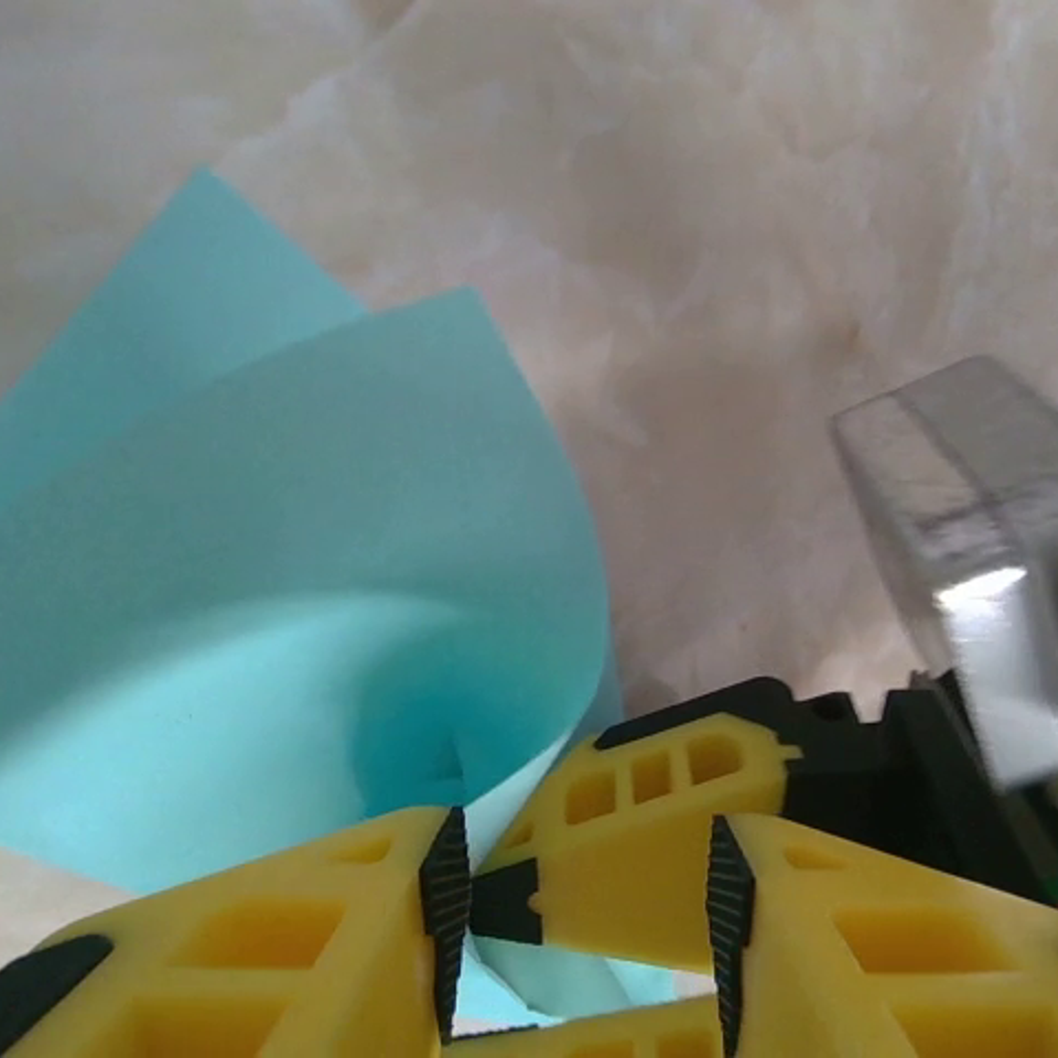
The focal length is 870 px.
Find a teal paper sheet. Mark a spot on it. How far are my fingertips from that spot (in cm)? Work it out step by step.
Where the fingertips would meet: pixel (590, 852), depth ~ 9.4 cm
Teal paper sheet: pixel (267, 596), depth ~ 13.1 cm
Forward = object depth - fingertip depth = 13.1 - 9.4 = 3.7 cm
Right of the fingertips ~ -4.8 cm
Down from the fingertips ~ -2.5 cm
Distance = sqrt(forward**2 + right**2 + down**2) = sqrt(3.7**2 + (-4.8)**2 + (-2.5)**2) = 6.6 cm
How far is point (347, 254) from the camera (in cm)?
14.3
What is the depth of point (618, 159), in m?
0.179
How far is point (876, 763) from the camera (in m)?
0.146
